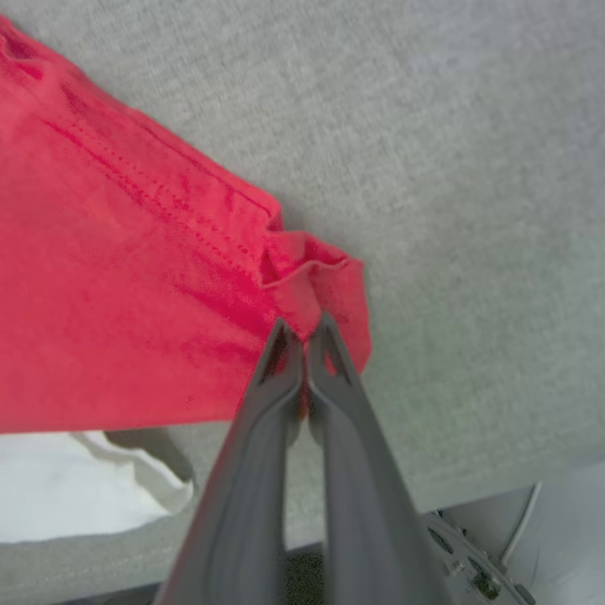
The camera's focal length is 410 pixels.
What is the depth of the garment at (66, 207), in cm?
14.0
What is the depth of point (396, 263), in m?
0.13
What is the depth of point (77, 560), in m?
0.16
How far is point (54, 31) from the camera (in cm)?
13.9
